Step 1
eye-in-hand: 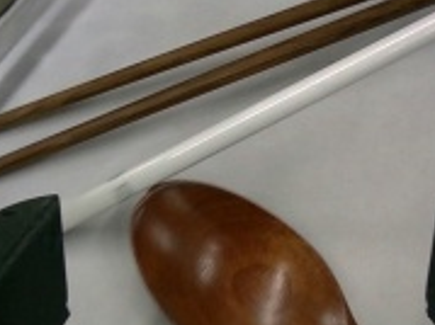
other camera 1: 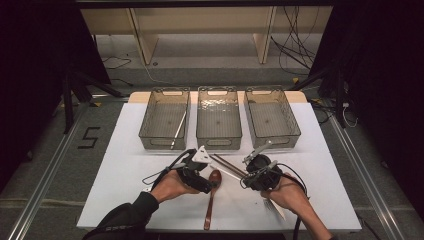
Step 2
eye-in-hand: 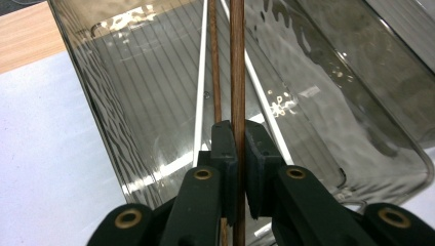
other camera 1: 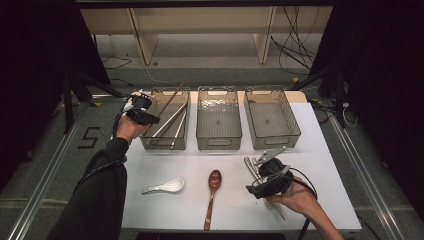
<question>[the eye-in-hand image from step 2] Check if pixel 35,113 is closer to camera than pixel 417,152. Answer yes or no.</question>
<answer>No.</answer>
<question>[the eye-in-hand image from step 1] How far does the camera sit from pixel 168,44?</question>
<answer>From the lens, pixel 168,44 is about 190 millimeters away.</answer>
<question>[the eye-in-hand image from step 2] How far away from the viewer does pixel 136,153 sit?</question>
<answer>Along the camera's viewing axis, pixel 136,153 is 179 millimeters out.</answer>
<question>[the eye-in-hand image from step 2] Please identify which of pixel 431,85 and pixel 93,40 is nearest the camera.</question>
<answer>Comparing pixel 431,85 with pixel 93,40, the nearer to the camera is pixel 431,85.</answer>
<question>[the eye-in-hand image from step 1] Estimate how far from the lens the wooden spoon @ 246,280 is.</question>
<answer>Relative to the camera, the wooden spoon @ 246,280 sits at a depth of 133 millimeters.</answer>
